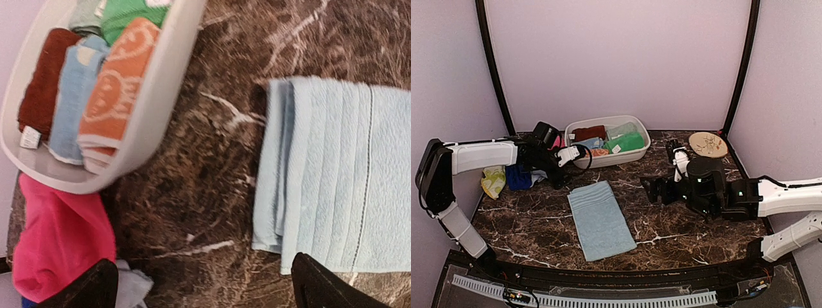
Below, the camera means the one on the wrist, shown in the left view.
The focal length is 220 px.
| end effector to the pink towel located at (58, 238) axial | 6.4 cm |
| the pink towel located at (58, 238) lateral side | left |
